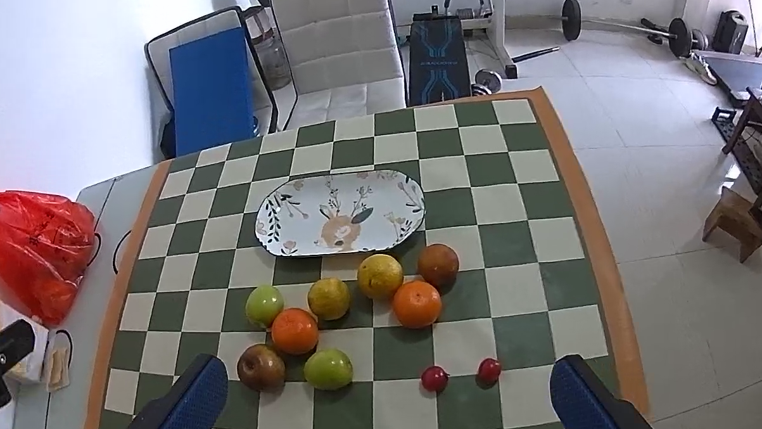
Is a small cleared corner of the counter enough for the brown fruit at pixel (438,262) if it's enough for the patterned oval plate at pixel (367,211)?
Yes
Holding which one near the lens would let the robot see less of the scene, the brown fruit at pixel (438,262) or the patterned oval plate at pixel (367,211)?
The patterned oval plate
